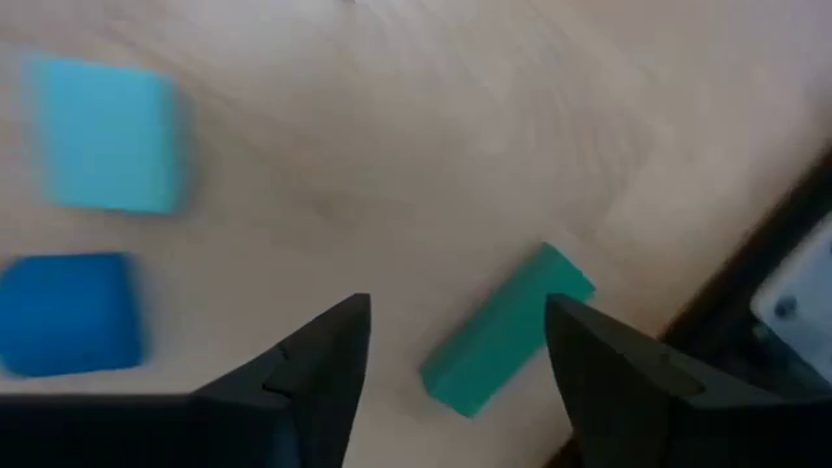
So if I just push forward from here, do I pass within 50 mm of the light blue square block located at (111,134)?
no
What planar move lines the claw up with the dark blue rounded block located at (72,312), no forward motion?
112 mm left; 8 mm down
If you want to line up with the green rectangular bar, is it a left or a right move?
right
